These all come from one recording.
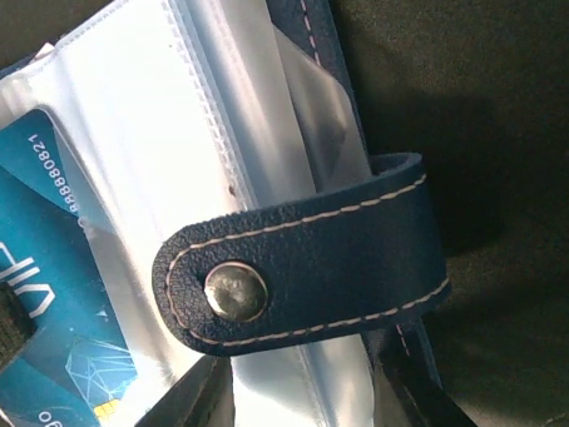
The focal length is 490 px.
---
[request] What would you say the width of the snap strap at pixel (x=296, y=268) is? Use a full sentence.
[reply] From the image, the width of the snap strap at pixel (x=296, y=268) is estimated at 0.021 metres.
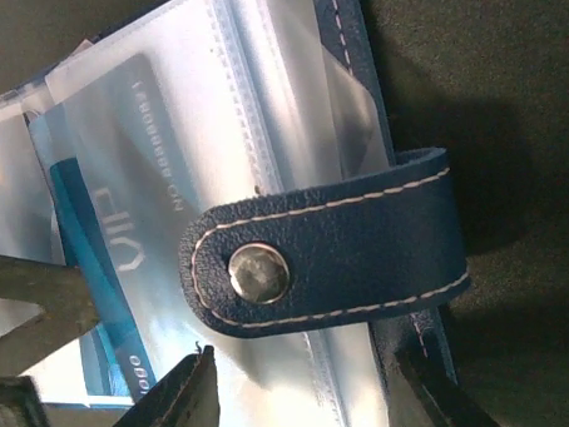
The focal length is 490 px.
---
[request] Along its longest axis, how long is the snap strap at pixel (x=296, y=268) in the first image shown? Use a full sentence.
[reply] Based on the photo, the length of the snap strap at pixel (x=296, y=268) in the first image shown is estimated at 0.043 metres.
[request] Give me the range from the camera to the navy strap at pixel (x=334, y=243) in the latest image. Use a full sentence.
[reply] Relative to the camera, the navy strap at pixel (x=334, y=243) in the latest image sits at a depth of 0.071 metres.
